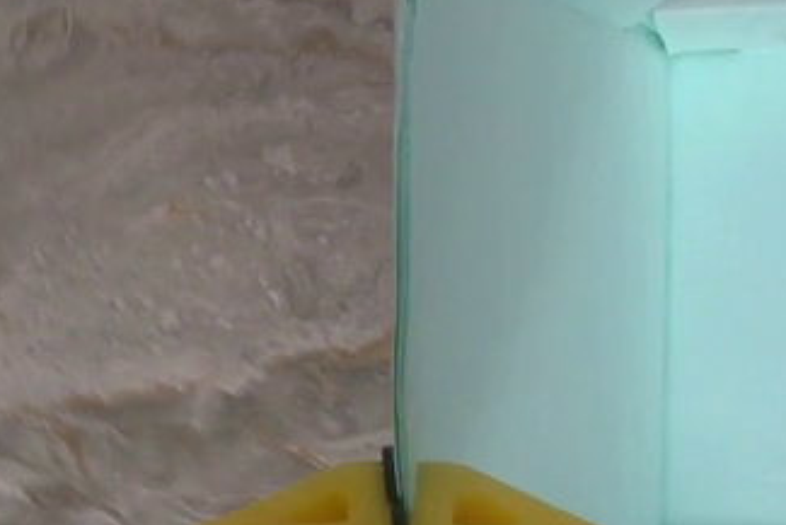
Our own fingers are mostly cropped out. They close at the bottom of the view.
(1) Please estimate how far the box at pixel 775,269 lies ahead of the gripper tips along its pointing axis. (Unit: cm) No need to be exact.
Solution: roughly 13 cm
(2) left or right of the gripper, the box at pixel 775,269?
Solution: right
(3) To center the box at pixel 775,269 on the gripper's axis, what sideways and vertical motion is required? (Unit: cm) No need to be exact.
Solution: right 9 cm / down 5 cm
